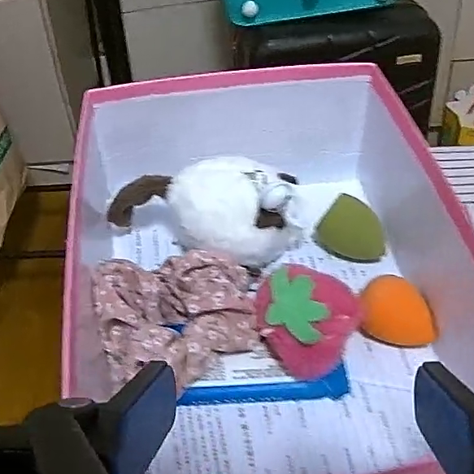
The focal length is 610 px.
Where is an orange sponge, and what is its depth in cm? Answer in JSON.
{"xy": [399, 320], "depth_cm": 36.5}
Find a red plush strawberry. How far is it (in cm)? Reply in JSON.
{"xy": [306, 320], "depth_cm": 32.9}
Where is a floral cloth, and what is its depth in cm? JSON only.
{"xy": [167, 304], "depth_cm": 35.2}
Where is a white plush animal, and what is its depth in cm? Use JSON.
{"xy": [228, 210], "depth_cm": 38.6}
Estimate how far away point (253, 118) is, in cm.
43.3
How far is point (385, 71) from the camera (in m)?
1.03
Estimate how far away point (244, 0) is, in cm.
93.7
